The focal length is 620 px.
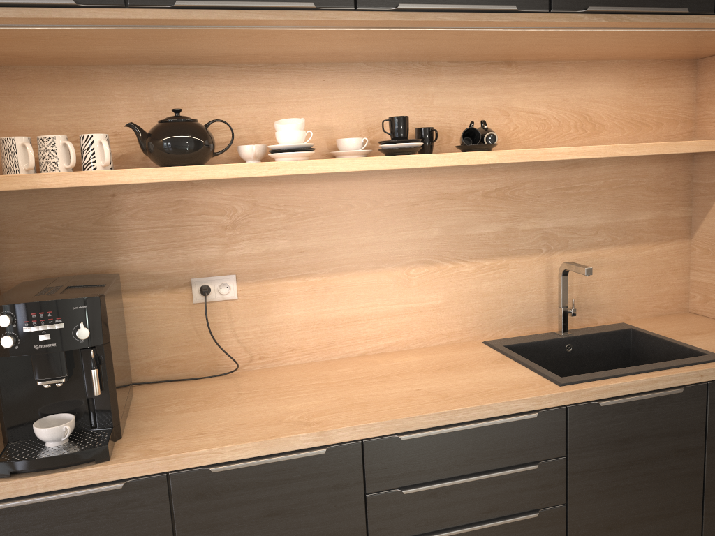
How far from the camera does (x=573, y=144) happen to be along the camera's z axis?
2.36m

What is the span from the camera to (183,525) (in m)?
1.56

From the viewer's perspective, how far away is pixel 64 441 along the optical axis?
154 cm

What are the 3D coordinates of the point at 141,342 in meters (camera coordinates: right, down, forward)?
(-0.71, 0.25, 2.04)

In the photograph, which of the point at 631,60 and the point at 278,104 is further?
the point at 631,60

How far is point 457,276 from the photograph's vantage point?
2.31 metres

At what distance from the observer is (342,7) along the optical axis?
1.48 meters

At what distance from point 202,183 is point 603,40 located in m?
1.35

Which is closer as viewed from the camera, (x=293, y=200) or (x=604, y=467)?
(x=604, y=467)

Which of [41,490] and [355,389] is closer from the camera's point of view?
[41,490]

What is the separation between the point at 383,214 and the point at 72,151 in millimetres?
1015

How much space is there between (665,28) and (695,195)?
3.14 ft

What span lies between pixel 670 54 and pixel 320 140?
1.35 meters

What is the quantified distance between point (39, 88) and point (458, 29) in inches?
49.1

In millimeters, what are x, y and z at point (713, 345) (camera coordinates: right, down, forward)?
(1240, 268, 2154)

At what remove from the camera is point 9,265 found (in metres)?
1.91

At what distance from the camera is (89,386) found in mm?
1591

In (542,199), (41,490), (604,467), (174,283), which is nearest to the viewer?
(41,490)

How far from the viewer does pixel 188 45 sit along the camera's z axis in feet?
5.49

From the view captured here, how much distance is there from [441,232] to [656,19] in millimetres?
941

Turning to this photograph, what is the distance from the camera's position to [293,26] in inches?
59.9

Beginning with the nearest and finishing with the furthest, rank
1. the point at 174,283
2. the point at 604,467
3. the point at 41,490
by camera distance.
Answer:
the point at 41,490
the point at 604,467
the point at 174,283

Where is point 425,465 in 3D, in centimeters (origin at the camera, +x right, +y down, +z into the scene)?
(19, 55, 171)
